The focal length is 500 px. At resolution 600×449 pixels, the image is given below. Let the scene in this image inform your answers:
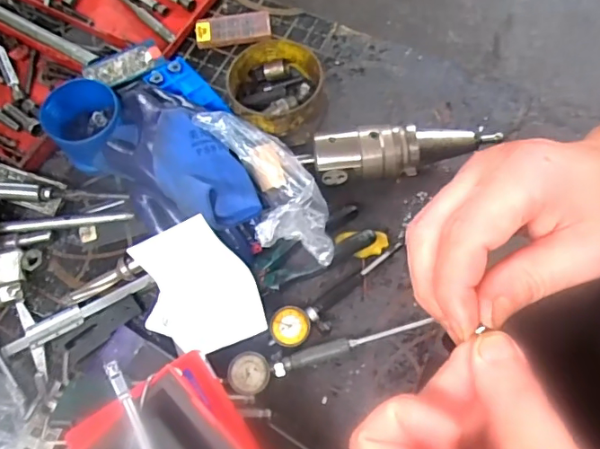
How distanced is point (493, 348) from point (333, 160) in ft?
1.174

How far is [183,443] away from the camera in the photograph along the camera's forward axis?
0.394 m

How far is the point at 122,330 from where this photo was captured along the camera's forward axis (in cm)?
52.8

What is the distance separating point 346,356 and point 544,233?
316mm

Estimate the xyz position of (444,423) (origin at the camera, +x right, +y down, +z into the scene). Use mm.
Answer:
(58, 79, 201)

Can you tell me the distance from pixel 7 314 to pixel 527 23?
1.496 meters

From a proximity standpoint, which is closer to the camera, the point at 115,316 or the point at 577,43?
the point at 115,316

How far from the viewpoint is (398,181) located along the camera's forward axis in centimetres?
57.9

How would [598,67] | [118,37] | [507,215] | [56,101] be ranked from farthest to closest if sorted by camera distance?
[598,67]
[118,37]
[56,101]
[507,215]

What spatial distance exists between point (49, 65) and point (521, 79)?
4.126ft

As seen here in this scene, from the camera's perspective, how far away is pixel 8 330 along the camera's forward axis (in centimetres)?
54.0

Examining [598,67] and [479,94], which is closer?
[479,94]

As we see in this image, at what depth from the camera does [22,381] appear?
0.512 m

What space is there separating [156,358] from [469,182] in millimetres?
372

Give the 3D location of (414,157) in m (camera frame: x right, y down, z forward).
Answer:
(0.125, -0.073, 0.547)

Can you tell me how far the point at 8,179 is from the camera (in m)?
0.588

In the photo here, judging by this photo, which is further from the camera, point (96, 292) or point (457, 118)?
point (457, 118)

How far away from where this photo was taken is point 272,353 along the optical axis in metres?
0.504

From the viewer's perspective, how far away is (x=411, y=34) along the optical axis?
1.522 meters

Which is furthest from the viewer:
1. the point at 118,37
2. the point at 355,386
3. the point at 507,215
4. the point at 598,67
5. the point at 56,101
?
the point at 598,67

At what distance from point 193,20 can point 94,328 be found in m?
0.409

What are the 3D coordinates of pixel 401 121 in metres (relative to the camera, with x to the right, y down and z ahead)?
(0.124, -0.126, 0.614)

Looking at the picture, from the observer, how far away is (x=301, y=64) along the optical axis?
1.985 feet
